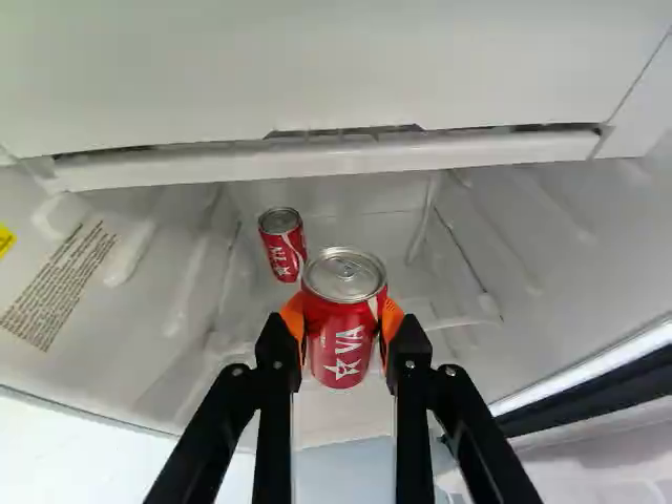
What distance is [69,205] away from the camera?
0.502ft

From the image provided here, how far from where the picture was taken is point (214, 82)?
10.3 cm

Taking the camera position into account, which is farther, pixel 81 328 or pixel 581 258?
pixel 581 258

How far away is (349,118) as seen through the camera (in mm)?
124

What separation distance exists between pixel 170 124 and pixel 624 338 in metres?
0.352

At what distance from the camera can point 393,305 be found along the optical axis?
183mm

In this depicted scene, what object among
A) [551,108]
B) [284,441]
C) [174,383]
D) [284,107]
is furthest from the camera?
[174,383]

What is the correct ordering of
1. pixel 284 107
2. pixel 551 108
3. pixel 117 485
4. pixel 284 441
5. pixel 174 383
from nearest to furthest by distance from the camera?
pixel 284 441 → pixel 284 107 → pixel 551 108 → pixel 174 383 → pixel 117 485

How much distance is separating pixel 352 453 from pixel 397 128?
673mm

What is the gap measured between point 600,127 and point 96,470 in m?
0.994

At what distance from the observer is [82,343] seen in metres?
0.156

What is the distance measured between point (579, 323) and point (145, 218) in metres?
0.424

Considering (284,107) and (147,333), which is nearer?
(284,107)

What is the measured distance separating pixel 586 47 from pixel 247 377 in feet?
0.757

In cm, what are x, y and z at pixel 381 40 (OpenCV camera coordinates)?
(1.4, -9.1, 10.0)

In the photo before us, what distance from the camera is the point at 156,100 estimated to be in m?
0.104

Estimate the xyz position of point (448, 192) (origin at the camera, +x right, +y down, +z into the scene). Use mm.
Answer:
(184, -127, 450)

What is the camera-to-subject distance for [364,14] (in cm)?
9.4

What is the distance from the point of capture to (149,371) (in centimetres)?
21.2

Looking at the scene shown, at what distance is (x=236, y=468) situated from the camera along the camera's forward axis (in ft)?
1.800

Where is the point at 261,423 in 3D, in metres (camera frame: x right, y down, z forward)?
(-0.033, 0.064, 0.099)

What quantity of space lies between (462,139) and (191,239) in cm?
30.1

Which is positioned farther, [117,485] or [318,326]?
[117,485]
